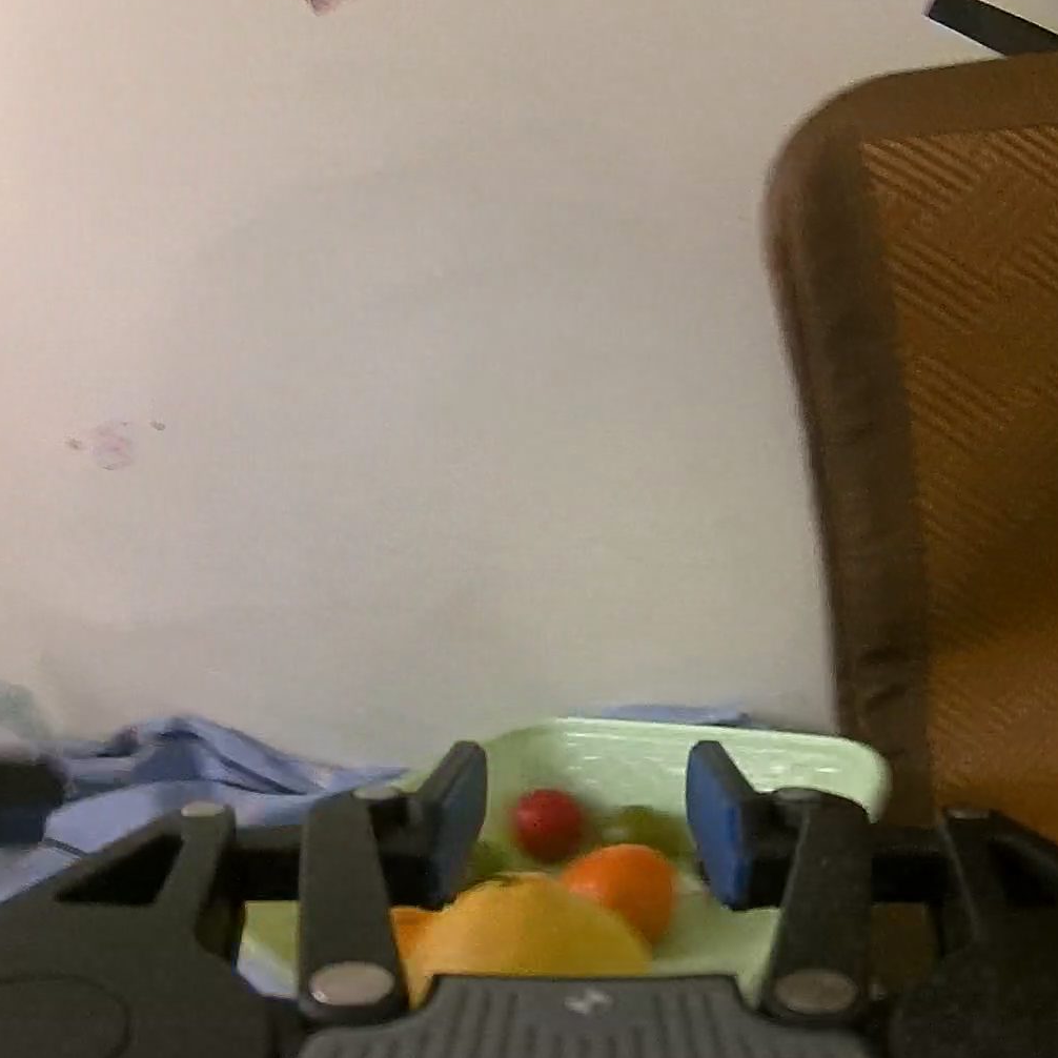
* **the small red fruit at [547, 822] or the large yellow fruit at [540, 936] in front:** The large yellow fruit
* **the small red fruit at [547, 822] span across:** 2.9 centimetres
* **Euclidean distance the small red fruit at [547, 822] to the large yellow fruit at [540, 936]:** 12.9 centimetres
